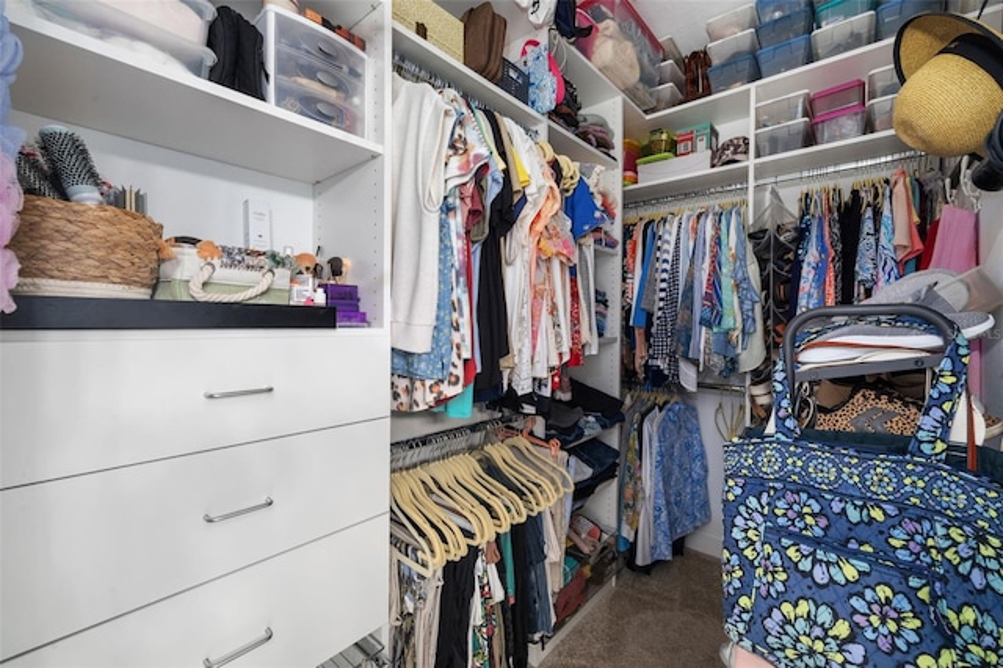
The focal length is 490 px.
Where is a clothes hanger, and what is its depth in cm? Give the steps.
Location: (430, 511)
Endpoints: (397, 472), (464, 554)
Size in pixels = √((464 − 397)² + (554 − 472)²) = 106 px
Actual size ≈ 27.4 cm
Distance from the camera = focal length × actual size ÷ size in pixels = 490 × 27.4 ÷ 106 = 126.7 cm
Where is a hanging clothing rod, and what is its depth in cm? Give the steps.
Location: (845, 168)
Endpoints: (756, 184), (934, 159)
Size in pixels = √((934 − 756)² + (184 − 159)²) = 180 px
Actual size ≈ 67.2 cm
Distance from the camera = focal length × actual size ÷ size in pixels = 490 × 67.2 ÷ 180 = 182.9 cm
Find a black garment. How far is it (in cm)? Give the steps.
Location: (492, 283)
Endpoints: (486, 399), (496, 116)
Size in pixels = √((496 − 486)² + (399 − 116)²) = 283 px
Actual size ≈ 74.6 cm
Distance from the camera = focal length × actual size ÷ size in pixels = 490 × 74.6 ÷ 283 = 129.2 cm
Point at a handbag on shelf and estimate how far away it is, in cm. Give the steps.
Location: (223, 275)
Endpoints: (160, 272), (289, 278)
Size in pixels = √((289 − 160)² + (278 − 272)²) = 129 px
Actual size ≈ 24.7 cm
Distance from the camera = focal length × actual size ÷ size in pixels = 490 × 24.7 ÷ 129 = 93.8 cm
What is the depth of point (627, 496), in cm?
210.2
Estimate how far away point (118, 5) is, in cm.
82.6
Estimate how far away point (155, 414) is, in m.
0.81
